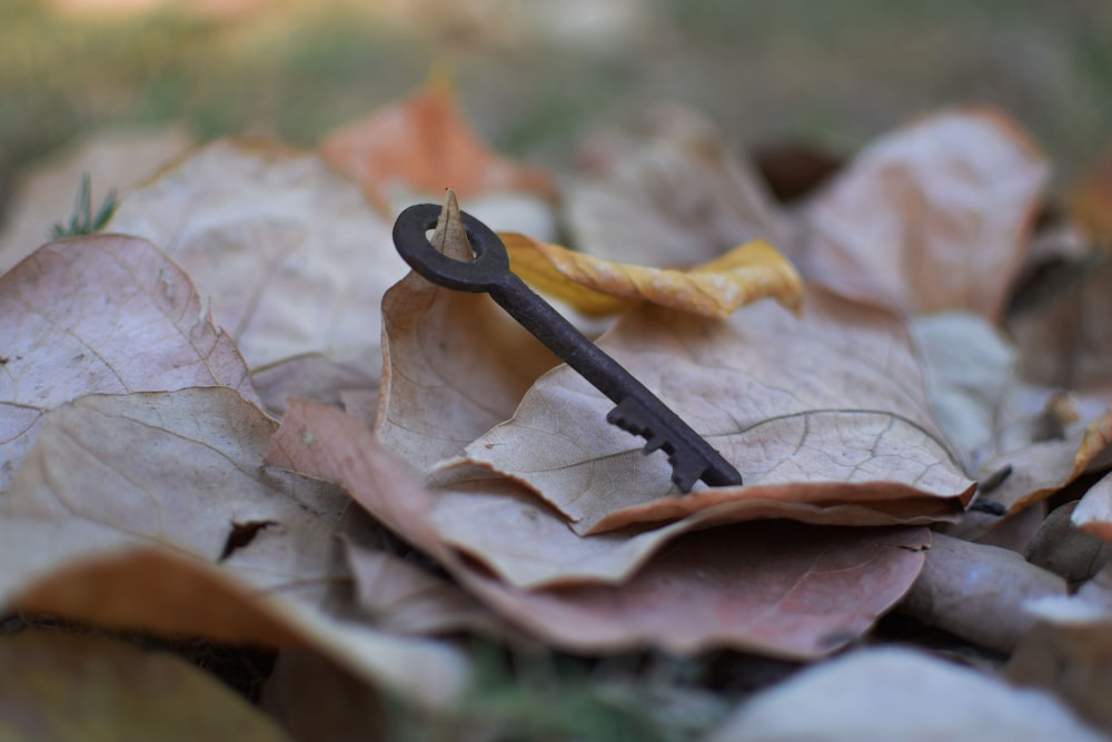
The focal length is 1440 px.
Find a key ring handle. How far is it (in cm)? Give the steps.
Location: (442, 263)
Endpoints: (394, 226), (505, 275)
Size in pixels = √((505 - 394)² + (275 - 226)²) = 121 px
Real size ≈ 1.9 cm
Distance = focal length · real size / size in pixels = 1440 · 1.9 / 121 = 22.6 cm
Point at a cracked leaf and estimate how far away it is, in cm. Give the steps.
Location: (752, 412)
Endpoints: (467, 447), (925, 412)
Size in pixels = √((925 - 467)² + (447 - 412)²) = 459 px
Real size ≈ 7.7 cm
Distance = focal length · real size / size in pixels = 1440 · 7.7 / 459 = 24.2 cm
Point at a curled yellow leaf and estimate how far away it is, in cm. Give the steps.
Location: (655, 283)
Endpoints: (510, 267), (800, 287)
Size in pixels = √((800 - 510)² + (287 - 267)²) = 291 px
Real size ≈ 5.0 cm
Distance = focal length · real size / size in pixels = 1440 · 5.0 / 291 = 24.7 cm
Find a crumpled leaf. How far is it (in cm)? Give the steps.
Location: (654, 596)
Endpoints: (267, 458), (876, 614)
Size in pixels = √((876 - 267)² + (614 - 458)²) = 629 px
Real size ≈ 9.1 cm
Distance = focal length · real size / size in pixels = 1440 · 9.1 / 629 = 20.8 cm
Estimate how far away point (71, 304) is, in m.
0.245
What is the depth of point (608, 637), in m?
0.189
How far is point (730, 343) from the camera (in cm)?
25.5
